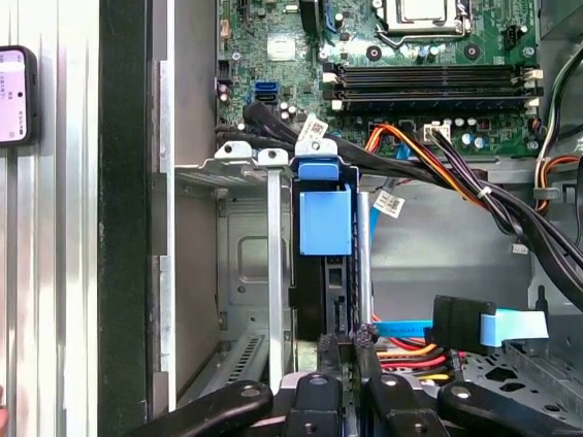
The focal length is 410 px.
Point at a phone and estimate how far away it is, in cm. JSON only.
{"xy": [13, 65], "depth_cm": 31.8}
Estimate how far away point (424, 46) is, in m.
0.31
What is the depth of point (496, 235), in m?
0.32
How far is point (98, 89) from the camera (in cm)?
15.3
